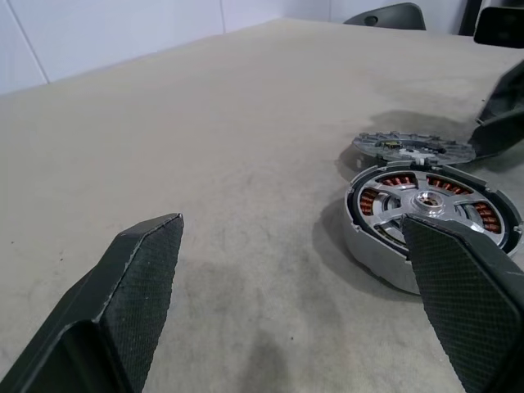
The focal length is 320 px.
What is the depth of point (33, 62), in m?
0.564
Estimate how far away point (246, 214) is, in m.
0.243
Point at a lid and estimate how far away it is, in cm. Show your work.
Position in the image: (394, 146)
Edges: (353, 142), (475, 154)
Apparent size = √((475 - 353)² + (154 - 142)²) = 123 px
Real size ≈ 9.2 cm
Depth = focal length × real size / apparent size = 320 × 9.2 / 123 = 23.9 cm
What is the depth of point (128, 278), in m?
0.066
